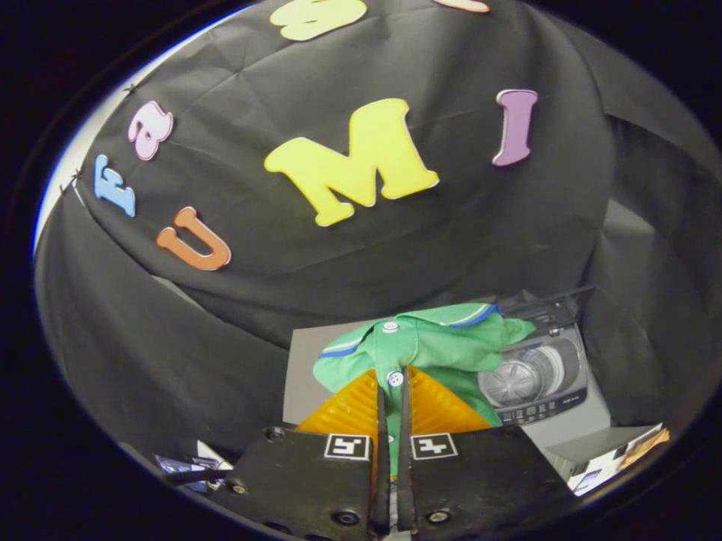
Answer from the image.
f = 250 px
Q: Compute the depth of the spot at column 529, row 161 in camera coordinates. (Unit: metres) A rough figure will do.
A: It's roughly 0.53 m from the lens.
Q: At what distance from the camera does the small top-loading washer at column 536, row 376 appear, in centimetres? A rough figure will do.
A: Around 51 cm.
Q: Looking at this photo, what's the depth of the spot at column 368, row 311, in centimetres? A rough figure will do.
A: Looks like 122 cm.
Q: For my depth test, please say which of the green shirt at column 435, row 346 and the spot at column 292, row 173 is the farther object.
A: The spot at column 292, row 173 is the more distant one.
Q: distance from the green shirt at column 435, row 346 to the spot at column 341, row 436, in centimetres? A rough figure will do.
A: Around 9 cm, point to point.
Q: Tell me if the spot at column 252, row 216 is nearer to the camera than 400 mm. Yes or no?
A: no
